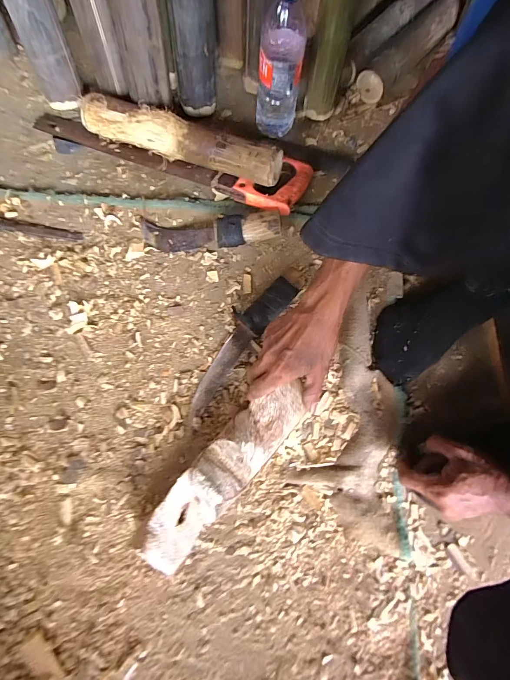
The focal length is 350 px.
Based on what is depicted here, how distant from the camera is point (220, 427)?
1.711ft

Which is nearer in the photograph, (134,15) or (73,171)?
(134,15)

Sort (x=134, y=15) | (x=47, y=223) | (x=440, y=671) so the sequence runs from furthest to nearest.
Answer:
(x=47, y=223), (x=134, y=15), (x=440, y=671)

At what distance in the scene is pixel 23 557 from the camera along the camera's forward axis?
47.2cm

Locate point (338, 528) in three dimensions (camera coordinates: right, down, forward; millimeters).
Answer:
(116, 261, 483)

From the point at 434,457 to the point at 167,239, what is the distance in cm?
52.7

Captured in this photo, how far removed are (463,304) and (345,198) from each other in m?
0.347

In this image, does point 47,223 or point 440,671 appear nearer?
point 440,671

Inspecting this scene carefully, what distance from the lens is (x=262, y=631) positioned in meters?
0.456

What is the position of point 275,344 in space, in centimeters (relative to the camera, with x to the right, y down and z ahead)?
(2.6, 0.6, 44.0)

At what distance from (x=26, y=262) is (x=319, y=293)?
492mm

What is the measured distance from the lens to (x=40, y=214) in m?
0.602

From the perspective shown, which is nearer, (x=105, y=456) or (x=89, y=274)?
(x=105, y=456)

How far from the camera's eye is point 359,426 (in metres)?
0.524

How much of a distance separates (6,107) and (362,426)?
0.860m

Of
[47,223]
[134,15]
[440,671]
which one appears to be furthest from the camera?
[47,223]

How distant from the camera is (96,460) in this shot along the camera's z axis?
50.6 cm

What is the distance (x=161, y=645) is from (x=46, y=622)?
15.4 centimetres

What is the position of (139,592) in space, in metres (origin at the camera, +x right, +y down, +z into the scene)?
(-0.154, 0.339, 0.466)

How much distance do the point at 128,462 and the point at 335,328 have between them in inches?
13.85

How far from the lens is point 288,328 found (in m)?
0.433

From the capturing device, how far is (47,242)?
0.590 m

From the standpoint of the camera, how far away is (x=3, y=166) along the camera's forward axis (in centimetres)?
62.6
